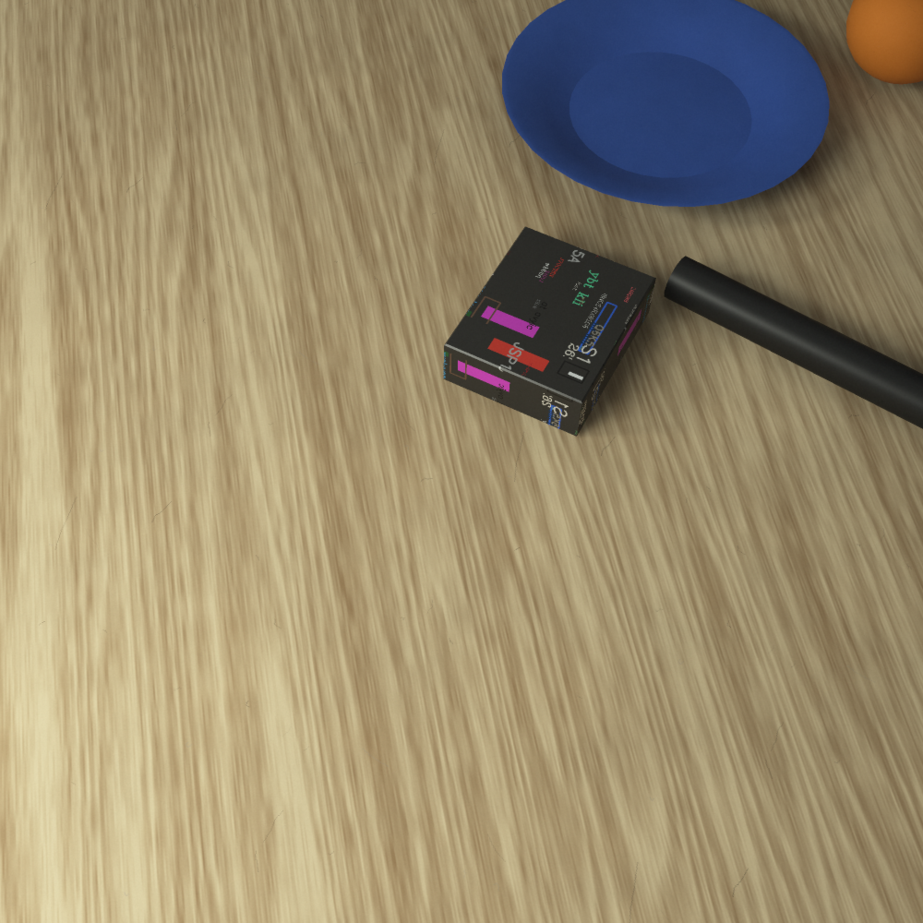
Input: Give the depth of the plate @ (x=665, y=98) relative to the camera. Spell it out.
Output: eighty-three centimetres
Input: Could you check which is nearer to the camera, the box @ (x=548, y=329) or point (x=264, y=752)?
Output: point (x=264, y=752)
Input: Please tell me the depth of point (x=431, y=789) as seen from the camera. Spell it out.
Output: fifty-nine centimetres
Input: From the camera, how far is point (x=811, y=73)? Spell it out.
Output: eighty-two centimetres
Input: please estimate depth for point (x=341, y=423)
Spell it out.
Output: sixty-nine centimetres
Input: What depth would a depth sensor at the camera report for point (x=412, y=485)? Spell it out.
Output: sixty-seven centimetres
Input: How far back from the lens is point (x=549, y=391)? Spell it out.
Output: sixty-seven centimetres
